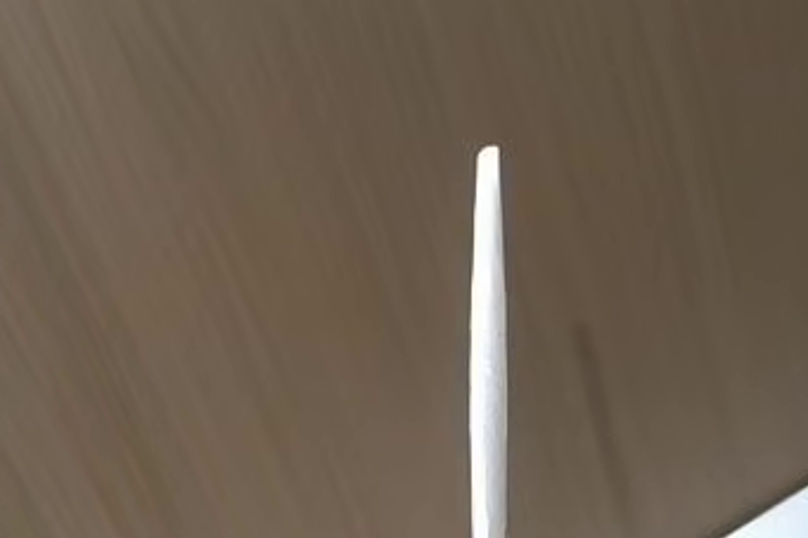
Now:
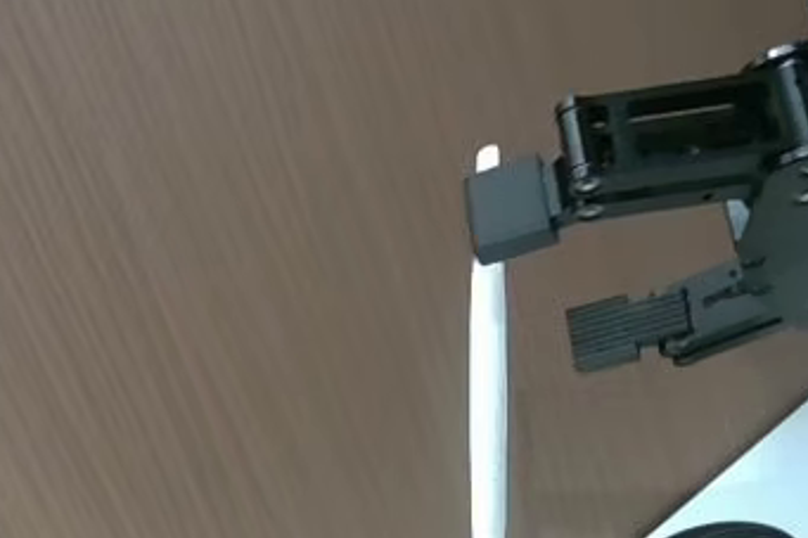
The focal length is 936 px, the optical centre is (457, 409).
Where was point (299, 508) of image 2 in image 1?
[568, 348]
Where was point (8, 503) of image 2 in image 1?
[316, 312]
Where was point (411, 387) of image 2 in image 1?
[685, 241]
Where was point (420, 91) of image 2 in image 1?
out of view
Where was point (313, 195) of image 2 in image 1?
[608, 37]
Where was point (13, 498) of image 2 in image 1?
[320, 308]
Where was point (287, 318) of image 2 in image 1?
[573, 161]
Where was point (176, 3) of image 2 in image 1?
out of view
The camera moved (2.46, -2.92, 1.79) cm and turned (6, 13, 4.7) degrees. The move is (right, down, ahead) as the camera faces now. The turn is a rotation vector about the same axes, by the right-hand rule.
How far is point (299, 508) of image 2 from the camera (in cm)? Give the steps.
In image 1: (568, 348)
Lens distortion: small
Corrected for the turn = (568, 348) rotated by (-6, -13, -4.7) degrees = (353, 446)
Disparity in y = 446 - 508 = -62 px
Pixels from centre = 446 - 409 = 37 px
Depth = (focal length * move down - pixels from centre * move ahead) / disparity = (936 * (-2.92) - 37 * 1.79) / (-62) = (-2733.12 - 66.23) / (-62) = -2799.35 / (-62) = 45.2 cm
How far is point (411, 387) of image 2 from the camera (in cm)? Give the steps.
In image 1: (685, 241)
Lens distortion: small
Corrected for the turn = (685, 241) rotated by (-6, -13, -4.7) degrees = (457, 335)
Disparity in y = 335 - 387 = -52 px
Pixels from centre = 335 - 409 = -74 px
Depth = (focal length * move down - pixels from centre * move ahead) / disparity = (936 * (-2.92) - (-74) * 1.79) / (-52) = (-2733.12 - (-132.46)) / (-52) = -2600.66 / (-52) = 50.0 cm
